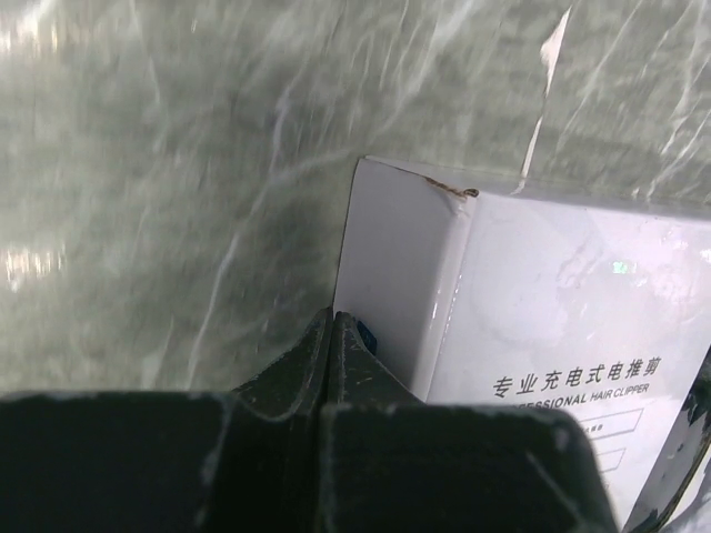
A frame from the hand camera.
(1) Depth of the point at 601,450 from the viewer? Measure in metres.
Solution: Around 0.180 m
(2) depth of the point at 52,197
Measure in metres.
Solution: Around 0.119 m
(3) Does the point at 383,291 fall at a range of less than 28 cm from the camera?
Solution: Yes
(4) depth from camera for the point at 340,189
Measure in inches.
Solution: Around 6.1 in
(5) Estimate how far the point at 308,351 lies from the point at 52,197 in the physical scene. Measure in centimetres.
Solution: Around 8.4 cm
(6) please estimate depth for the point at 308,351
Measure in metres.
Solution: Around 0.104 m
